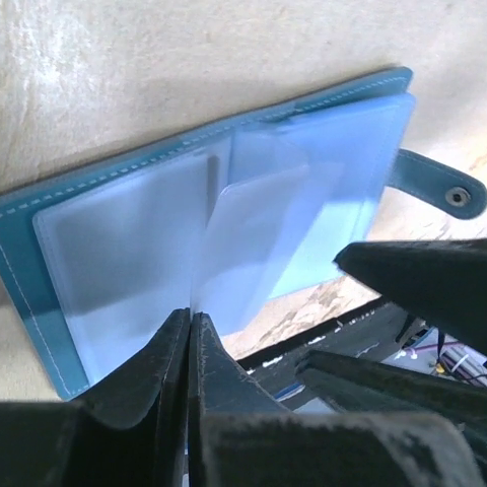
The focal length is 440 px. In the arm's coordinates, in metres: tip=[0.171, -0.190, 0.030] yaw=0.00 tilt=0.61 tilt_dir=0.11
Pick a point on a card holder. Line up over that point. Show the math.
Card holder: pixel (21, 254)
Spot straight below the gripper: (163, 283)
Offset right in the image ~ -0.040 m
Offset up in the image ~ 0.037 m
Image right, in the arm's axes = (cos(yaw), sin(yaw)) = (cos(0.00), sin(0.00)) = (1.000, 0.000)
Image up, in the arm's axes = (-sin(yaw), cos(yaw)) = (0.000, 1.000)
Move = offset right * image right + offset up * image up = -0.040 * (1.000, 0.000) + 0.037 * (0.000, 1.000) = (-0.040, 0.037) m
Goal = tip + move = (0.171, -0.190) + (-0.040, 0.037) = (0.131, -0.153) m
Distance to move = sqrt((-0.040)**2 + 0.037**2) = 0.054 m
Lined up to begin with (within 0.02 m)? 0.054 >= 0.02, so no
